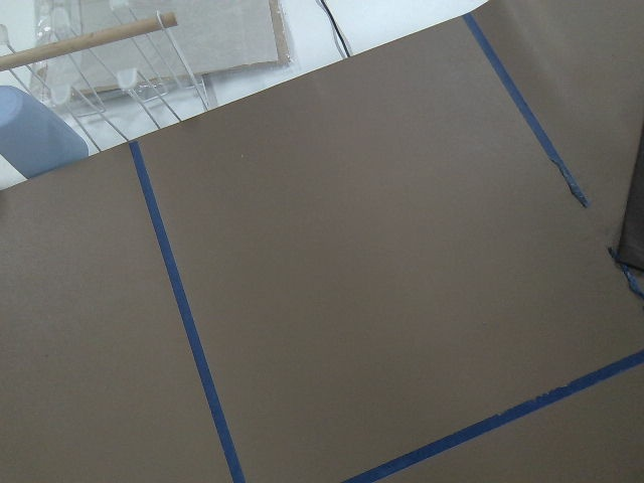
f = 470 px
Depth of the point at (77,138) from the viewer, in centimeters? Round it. Around 54 centimeters.
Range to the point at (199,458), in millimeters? Around 419 millimeters.
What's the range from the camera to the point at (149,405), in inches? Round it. Around 17 inches.
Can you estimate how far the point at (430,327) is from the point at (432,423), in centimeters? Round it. Around 8 centimeters.
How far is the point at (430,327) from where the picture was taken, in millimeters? Around 440 millimeters.
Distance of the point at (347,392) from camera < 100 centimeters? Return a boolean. True
